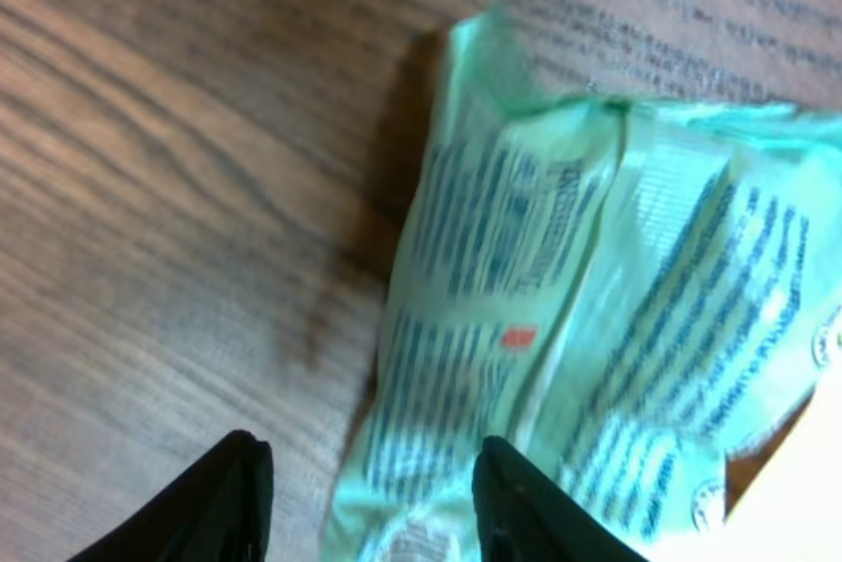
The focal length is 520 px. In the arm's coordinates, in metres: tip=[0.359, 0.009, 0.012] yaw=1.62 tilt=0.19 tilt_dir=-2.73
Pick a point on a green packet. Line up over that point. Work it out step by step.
Green packet: pixel (632, 293)
Where the gripper would land: (370, 405)
Gap right in the image ~ 0.051 m
Gap up in the image ~ 0.029 m
Image right, in the arm's axes = (cos(yaw), sin(yaw)) = (cos(1.62), sin(1.62)) = (-0.049, 0.999)
Image up, in the arm's axes = (-sin(yaw), cos(yaw)) = (-0.999, -0.049)
Move = gap right * image right + gap up * image up = 0.051 * (-0.049, 0.999) + 0.029 * (-0.999, -0.049) = (-0.031, 0.050) m
Goal = tip + move = (0.359, 0.009) + (-0.031, 0.050) = (0.328, 0.059) m
Distance to move = sqrt((-0.031)**2 + 0.050**2) = 0.059 m
Lined up to begin with (within 0.02 m)? 0.059 >= 0.02, so no
